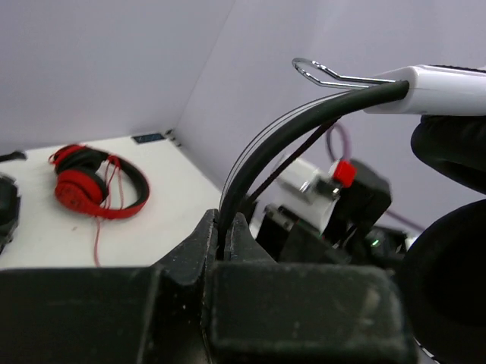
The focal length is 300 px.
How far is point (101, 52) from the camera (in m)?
0.58
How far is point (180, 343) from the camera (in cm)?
5.8
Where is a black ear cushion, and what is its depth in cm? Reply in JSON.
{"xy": [441, 276], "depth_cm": 16.0}
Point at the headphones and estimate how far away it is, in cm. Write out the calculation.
Pixel: (81, 189)
Opposite edges: (54, 171), (147, 198)
Apparent span = sqrt((147 - 54)^2 + (198 - 171)^2) = 97 px
Real span ≈ 18.4 cm
Depth = focal length * real span / apparent span = 300 * 18.4 / 97 = 56.9 cm
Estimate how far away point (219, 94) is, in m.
0.83
